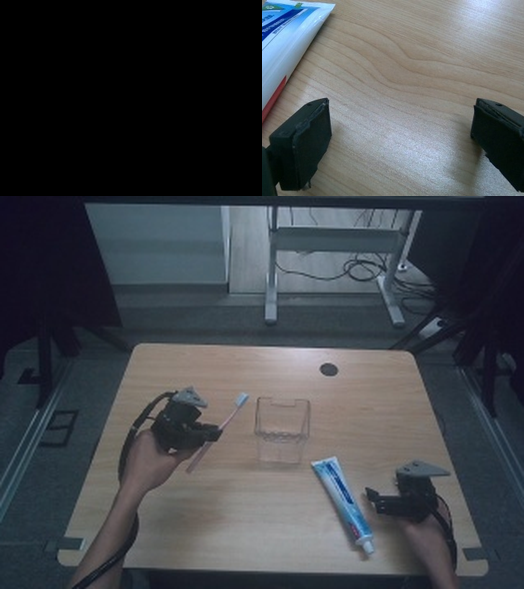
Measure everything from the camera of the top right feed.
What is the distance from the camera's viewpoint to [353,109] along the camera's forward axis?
0.363 ft

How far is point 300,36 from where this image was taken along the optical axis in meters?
0.118

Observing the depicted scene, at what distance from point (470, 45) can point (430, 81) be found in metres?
0.048

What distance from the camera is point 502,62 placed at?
0.132 m

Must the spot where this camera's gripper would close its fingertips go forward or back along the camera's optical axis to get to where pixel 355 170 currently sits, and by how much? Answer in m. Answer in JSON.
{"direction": "back", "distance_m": 0.019}

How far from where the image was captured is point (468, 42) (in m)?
0.140

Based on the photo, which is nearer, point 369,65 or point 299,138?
point 299,138

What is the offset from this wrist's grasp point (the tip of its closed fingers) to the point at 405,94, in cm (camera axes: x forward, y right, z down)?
(0.4, 0.4, -0.9)

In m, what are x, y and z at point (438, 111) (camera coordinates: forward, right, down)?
(0.112, 0.028, 0.008)

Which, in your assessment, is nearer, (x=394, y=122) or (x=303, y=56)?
(x=394, y=122)

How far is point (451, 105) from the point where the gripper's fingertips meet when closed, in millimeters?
33

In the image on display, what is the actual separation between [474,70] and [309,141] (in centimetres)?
11.4

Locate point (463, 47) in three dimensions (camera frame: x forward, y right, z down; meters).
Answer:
(0.138, 0.053, -0.039)

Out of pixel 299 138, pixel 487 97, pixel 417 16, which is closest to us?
pixel 299 138

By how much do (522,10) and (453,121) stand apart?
0.130 m

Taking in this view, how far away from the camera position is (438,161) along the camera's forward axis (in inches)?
3.86

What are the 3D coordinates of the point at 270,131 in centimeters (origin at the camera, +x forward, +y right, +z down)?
(10.2, -7.3, 2.0)

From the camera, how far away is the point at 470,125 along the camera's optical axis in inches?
4.27

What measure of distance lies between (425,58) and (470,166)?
0.077m

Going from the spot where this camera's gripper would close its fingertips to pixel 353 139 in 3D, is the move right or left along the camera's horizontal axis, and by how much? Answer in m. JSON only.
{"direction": "left", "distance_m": 0.027}

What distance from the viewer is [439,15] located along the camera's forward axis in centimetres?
15.4

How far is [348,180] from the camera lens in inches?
3.61

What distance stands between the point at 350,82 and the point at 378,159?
5.4 centimetres

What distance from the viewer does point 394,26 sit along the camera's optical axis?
0.146m

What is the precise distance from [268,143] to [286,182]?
0.051 metres

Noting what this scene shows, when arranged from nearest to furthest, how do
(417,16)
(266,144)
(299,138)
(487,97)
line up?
(299,138) → (266,144) → (487,97) → (417,16)

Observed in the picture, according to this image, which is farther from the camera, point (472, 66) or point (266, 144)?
point (472, 66)
